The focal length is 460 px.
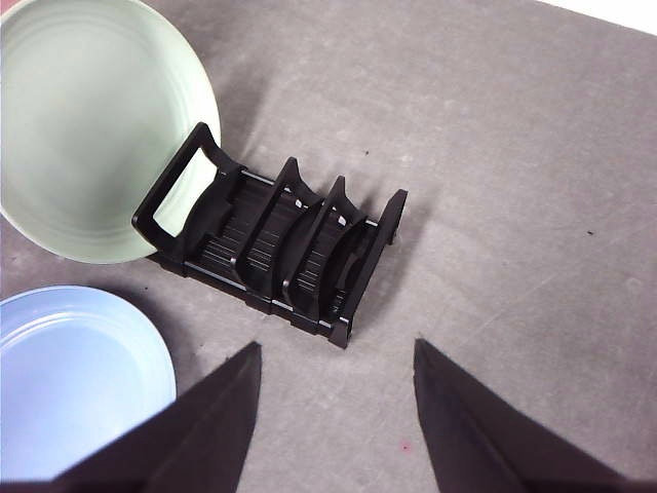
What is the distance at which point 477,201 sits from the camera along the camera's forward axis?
441mm

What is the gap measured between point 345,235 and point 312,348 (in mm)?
98

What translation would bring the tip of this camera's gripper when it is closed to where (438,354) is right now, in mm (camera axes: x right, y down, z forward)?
(23, -4, -15)

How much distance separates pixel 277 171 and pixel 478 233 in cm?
20.1

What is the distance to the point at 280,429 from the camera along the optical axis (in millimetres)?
358

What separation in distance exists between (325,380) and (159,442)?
0.307m

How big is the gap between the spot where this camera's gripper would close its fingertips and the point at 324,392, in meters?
0.262

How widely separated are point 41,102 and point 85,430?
0.243m

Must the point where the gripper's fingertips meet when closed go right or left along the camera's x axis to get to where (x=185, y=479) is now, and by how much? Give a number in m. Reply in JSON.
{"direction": "left", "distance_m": 0.026}

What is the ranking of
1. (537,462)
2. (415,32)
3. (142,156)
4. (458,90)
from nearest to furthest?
(537,462) → (142,156) → (458,90) → (415,32)

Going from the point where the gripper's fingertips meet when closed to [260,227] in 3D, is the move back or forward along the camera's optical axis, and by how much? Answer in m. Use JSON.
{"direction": "forward", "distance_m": 0.225}

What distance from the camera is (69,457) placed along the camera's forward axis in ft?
1.137

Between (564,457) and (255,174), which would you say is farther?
(255,174)

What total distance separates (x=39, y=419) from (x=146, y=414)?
3.25 inches

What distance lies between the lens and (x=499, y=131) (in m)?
0.475

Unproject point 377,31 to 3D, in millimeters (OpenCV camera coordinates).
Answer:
(46, -245, 532)

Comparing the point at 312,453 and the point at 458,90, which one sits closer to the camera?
the point at 312,453

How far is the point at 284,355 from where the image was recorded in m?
0.381

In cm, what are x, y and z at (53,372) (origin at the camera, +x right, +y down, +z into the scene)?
(-22.7, 10.2, 37.3)

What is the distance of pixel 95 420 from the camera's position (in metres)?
0.358

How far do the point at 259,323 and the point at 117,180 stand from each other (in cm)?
16.3

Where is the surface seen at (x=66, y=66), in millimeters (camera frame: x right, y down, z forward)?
(-189, -125, 324)

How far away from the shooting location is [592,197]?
443mm

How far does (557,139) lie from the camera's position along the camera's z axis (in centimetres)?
47.1

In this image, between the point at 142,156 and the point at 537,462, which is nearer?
the point at 537,462

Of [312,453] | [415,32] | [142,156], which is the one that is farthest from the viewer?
[415,32]

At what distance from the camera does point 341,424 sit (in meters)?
0.360
